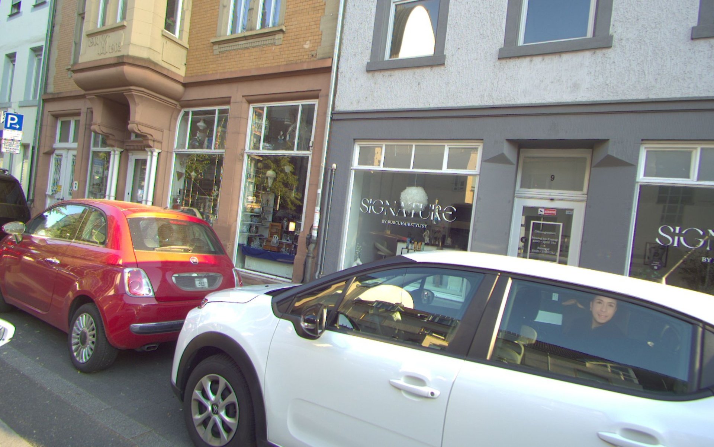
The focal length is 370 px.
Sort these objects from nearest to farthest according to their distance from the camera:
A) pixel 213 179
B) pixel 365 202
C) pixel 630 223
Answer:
1. pixel 630 223
2. pixel 365 202
3. pixel 213 179

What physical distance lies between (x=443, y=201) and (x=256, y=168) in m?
5.80

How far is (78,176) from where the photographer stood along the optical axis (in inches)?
450

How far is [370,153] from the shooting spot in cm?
723

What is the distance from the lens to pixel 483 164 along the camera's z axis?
5.79 metres

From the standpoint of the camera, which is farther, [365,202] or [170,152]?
[170,152]

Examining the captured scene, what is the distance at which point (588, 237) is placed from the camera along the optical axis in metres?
5.26

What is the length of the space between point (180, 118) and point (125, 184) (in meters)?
2.52

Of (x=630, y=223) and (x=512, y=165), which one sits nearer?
(x=630, y=223)

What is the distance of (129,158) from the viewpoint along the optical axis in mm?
10200

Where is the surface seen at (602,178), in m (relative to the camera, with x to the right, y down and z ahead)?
(3.44, -0.74, 5.17)

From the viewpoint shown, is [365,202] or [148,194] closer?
[365,202]

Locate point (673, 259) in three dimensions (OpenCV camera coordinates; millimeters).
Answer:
(7567, 591, 8812)

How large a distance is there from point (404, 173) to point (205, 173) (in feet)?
37.6

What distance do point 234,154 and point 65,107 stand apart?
800cm

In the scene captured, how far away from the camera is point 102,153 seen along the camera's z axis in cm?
1175

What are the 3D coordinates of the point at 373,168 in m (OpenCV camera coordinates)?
(0.28, -1.16, 6.77)

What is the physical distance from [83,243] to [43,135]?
41.3 feet

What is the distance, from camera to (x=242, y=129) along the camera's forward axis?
8.33m

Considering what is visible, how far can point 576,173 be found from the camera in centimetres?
572

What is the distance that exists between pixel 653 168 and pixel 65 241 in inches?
278

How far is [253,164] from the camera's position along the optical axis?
865 centimetres

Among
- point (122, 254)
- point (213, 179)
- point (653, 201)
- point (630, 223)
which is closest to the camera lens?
point (122, 254)
